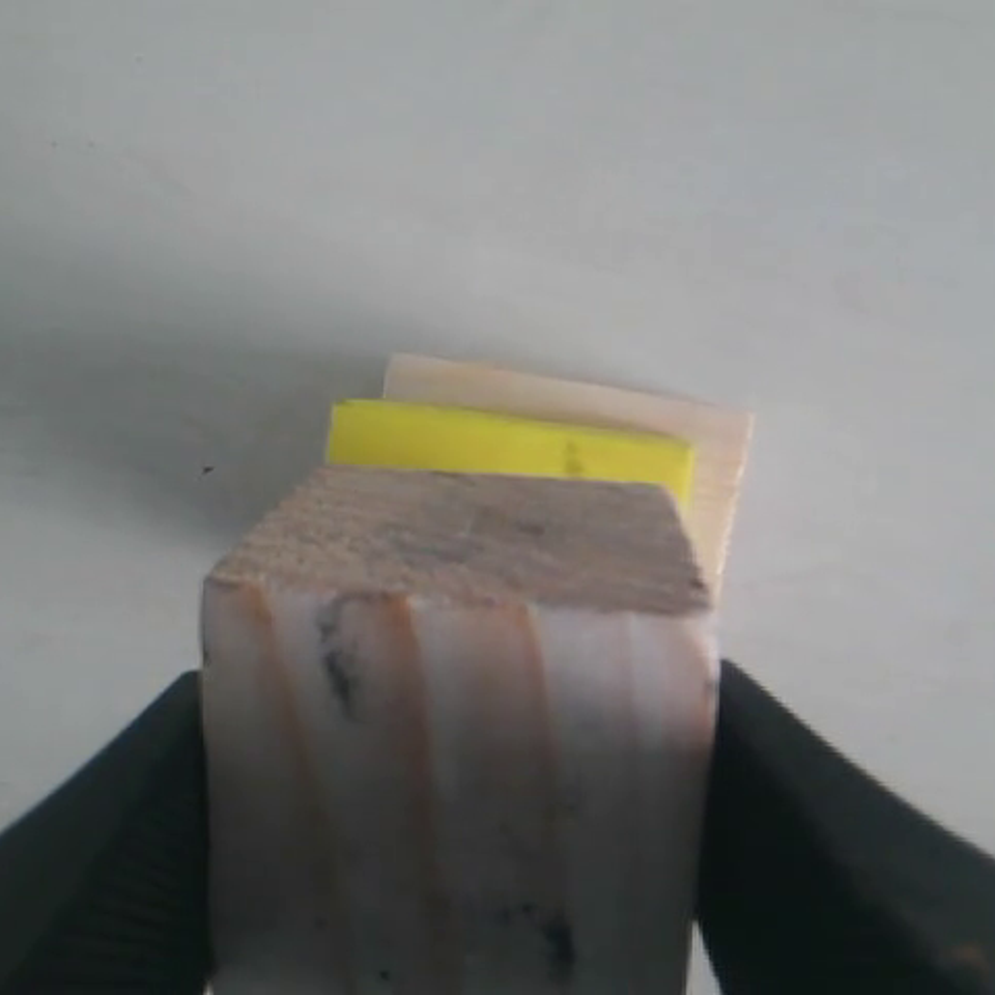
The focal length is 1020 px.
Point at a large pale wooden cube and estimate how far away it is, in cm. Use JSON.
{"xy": [461, 674], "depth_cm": 9.1}
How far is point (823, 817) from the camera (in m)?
0.079
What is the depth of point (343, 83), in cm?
31.4
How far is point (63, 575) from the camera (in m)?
0.344
